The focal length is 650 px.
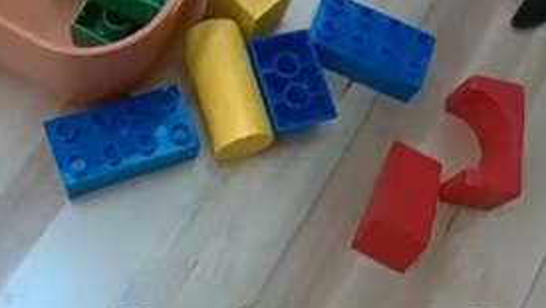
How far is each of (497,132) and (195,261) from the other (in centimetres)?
16.5

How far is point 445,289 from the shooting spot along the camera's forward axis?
32.3cm

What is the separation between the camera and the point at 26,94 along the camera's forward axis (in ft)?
1.01

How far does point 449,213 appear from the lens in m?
0.34

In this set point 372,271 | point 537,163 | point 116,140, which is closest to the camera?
point 116,140

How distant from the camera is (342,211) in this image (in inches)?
12.79

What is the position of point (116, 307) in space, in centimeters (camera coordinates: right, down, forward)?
(-7.1, 7.0, 28.4)

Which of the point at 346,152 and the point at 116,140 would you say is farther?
the point at 346,152

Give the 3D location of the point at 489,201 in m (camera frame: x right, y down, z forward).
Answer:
(0.109, 0.025, 0.327)

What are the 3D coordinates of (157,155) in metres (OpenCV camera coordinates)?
(-0.053, 0.002, 0.293)

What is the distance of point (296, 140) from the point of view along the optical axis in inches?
13.10

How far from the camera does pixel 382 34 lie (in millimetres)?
341

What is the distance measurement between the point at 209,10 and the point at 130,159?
0.301ft

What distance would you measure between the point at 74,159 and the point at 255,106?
8.5 cm

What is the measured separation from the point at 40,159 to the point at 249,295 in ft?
0.38

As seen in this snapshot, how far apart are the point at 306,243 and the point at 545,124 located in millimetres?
159

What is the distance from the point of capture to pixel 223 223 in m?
0.31

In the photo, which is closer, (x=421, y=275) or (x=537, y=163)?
(x=421, y=275)

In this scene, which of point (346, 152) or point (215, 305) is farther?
point (346, 152)

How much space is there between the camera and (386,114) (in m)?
0.35

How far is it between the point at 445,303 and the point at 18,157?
0.22m

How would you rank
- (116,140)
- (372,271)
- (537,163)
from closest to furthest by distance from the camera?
(116,140), (372,271), (537,163)

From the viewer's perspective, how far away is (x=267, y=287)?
0.994ft
